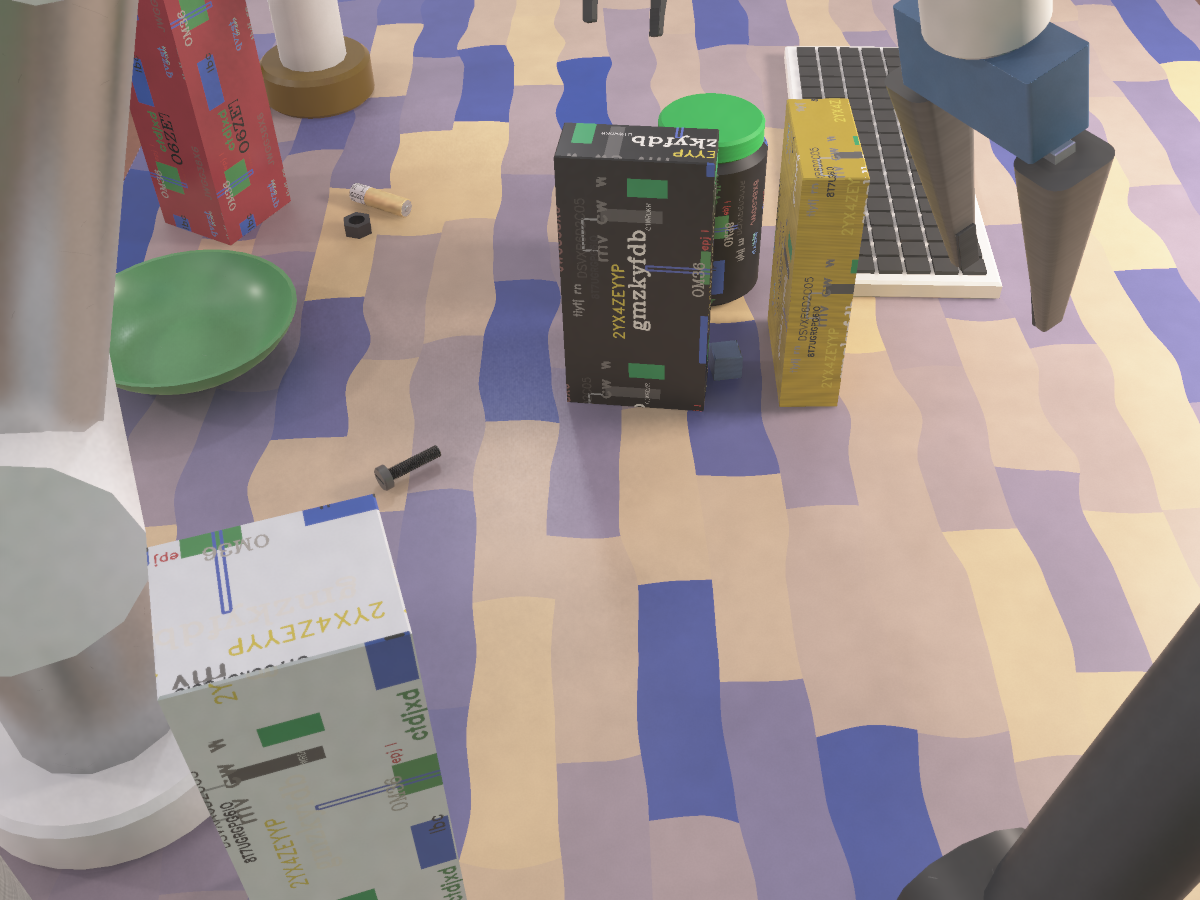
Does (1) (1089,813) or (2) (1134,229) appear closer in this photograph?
(1) (1089,813)

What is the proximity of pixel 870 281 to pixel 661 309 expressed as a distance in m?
0.197

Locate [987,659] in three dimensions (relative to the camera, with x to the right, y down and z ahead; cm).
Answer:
(19.8, 10.7, 63.2)

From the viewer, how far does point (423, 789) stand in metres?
0.444

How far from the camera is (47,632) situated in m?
0.469

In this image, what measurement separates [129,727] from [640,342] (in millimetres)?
357

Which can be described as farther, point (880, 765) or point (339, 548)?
point (880, 765)

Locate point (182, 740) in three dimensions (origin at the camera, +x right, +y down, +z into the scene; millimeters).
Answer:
(-130, 90, 385)

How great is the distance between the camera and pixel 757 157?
786 millimetres

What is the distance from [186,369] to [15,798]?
0.335 meters

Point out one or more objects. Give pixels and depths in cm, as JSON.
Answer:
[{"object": "nut", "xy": [357, 225], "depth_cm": 91.9}, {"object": "box", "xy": [636, 262], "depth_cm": 70.3}]

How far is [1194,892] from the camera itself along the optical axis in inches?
21.24

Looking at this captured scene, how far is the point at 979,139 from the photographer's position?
1008 millimetres

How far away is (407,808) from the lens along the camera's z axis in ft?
1.472

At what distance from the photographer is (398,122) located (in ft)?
3.448

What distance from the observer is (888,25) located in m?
1.163

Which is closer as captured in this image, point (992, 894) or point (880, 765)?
point (992, 894)

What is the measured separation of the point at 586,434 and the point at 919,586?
0.220 m
